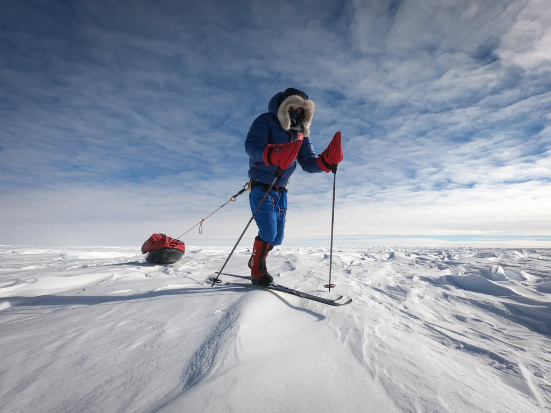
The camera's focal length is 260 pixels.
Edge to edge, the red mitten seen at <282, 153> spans 0.21 m.
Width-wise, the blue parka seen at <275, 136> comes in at 0.64 m.
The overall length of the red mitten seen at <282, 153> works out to 0.36 m.
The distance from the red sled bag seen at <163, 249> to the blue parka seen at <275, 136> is 2.67 m.
